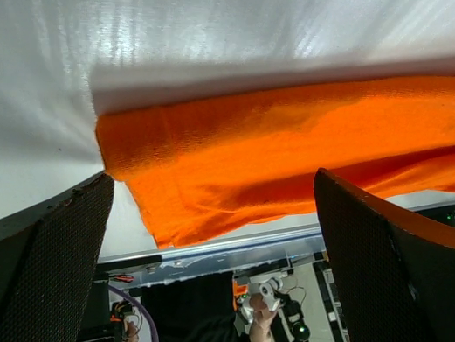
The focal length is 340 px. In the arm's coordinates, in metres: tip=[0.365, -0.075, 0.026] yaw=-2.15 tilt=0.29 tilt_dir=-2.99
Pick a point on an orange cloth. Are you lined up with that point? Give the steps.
Orange cloth: at (211, 166)
Where the gripper would land: (207, 154)
Error right in the picture ≈ 0.002 m
Error up in the picture ≈ -0.019 m
Picture right, in the arm's axes = (cos(yaw), sin(yaw)) = (cos(-2.15), sin(-2.15)) = (-0.547, -0.837)
Picture up, in the arm's axes = (-sin(yaw), cos(yaw)) = (0.837, -0.547)
Move = error right × picture right + error up × picture up = 0.002 × (-0.547, -0.837) + (-0.019) × (0.837, -0.547) = (-0.017, 0.009) m
Goal = tip + move = (0.365, -0.075) + (-0.017, 0.009) = (0.348, -0.066) m
Distance to move = √((-0.017)² + 0.009²) = 0.019 m
Lined up (within 0.02 m)? 0.019 < 0.02, so yes
